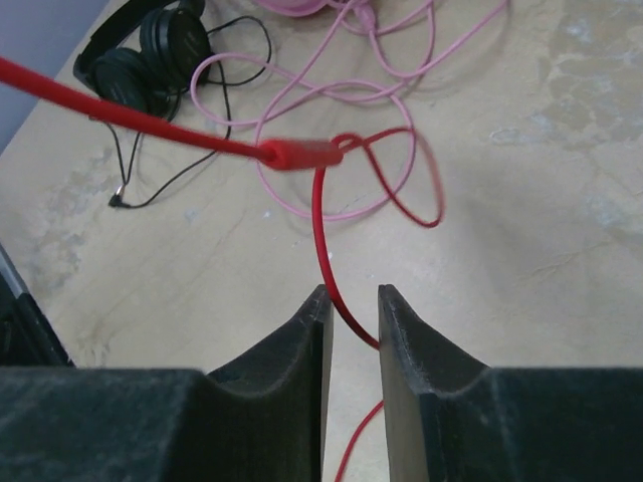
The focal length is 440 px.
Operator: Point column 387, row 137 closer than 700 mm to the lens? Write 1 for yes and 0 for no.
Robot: 1
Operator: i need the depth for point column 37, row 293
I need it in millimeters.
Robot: Depth: 483 mm.
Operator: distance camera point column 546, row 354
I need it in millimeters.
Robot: I'd say 244 mm.
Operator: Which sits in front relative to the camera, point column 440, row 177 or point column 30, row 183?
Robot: Point column 440, row 177, by the look of it.
